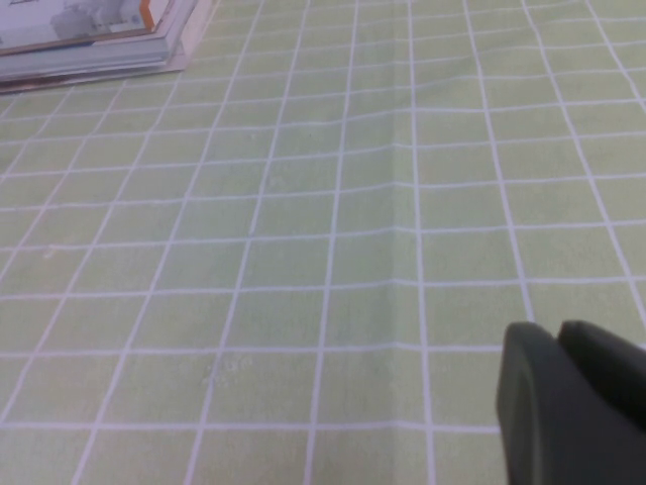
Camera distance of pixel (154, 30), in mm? ~526 mm
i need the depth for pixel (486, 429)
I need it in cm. ~23.9 cm
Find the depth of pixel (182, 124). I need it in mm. ~456 mm
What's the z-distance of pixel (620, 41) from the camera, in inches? ~17.3 in
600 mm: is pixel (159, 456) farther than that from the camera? no
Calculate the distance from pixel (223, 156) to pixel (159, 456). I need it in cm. ~22.0 cm
